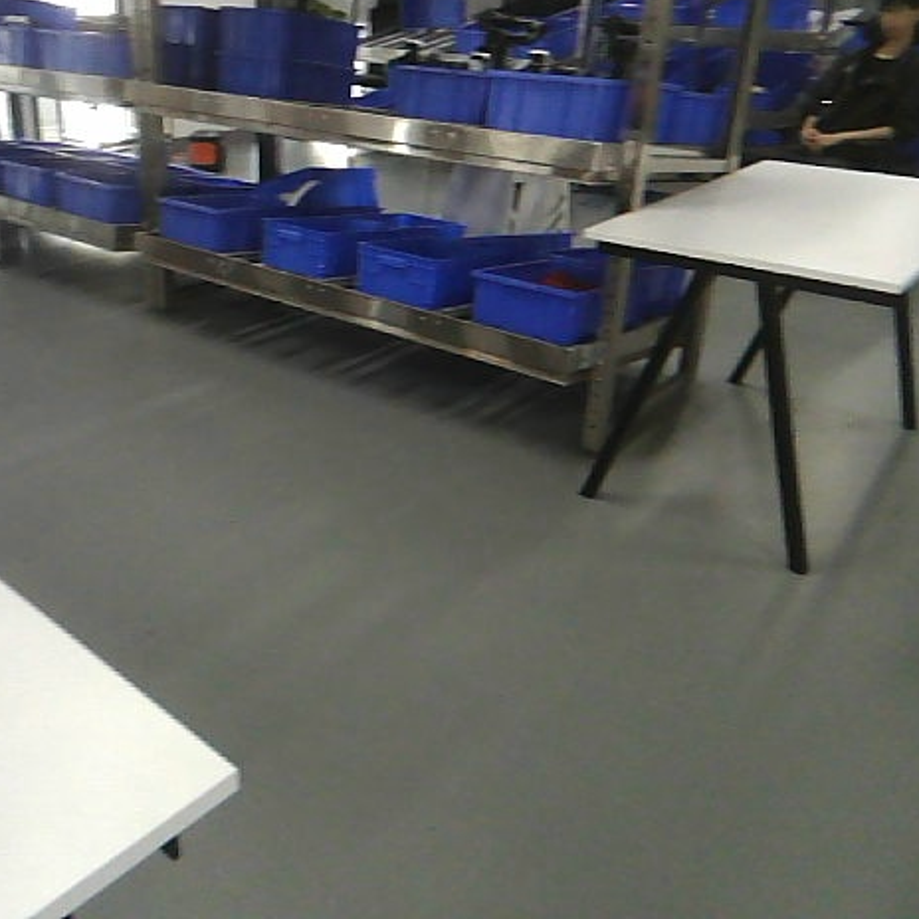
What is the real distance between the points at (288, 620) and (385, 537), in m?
0.46
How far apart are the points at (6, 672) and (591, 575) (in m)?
1.67
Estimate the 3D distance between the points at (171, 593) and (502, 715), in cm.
78.9
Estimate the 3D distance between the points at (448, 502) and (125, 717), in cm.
188.9
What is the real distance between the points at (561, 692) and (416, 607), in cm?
37.4
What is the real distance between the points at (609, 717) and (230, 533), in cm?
103.3
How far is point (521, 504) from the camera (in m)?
2.58
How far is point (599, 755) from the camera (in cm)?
176.9
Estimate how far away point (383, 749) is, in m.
1.85
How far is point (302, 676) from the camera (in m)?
1.98
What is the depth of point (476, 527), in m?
2.49
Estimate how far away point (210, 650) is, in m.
2.05
